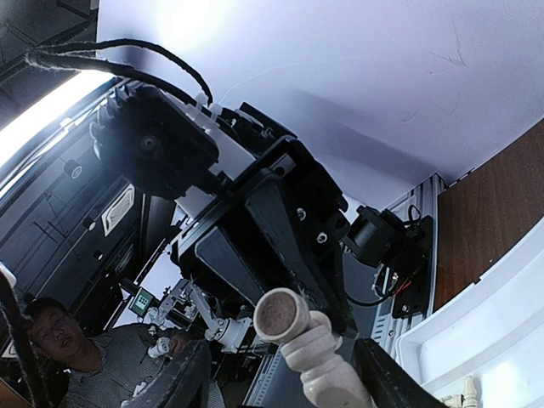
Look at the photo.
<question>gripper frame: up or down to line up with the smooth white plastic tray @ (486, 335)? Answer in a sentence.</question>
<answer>Go down.</answer>
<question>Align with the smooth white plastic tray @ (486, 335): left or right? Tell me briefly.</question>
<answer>From what I can see, right.</answer>
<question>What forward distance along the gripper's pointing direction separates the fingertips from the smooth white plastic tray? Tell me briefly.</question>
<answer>Looks like 10.4cm.</answer>
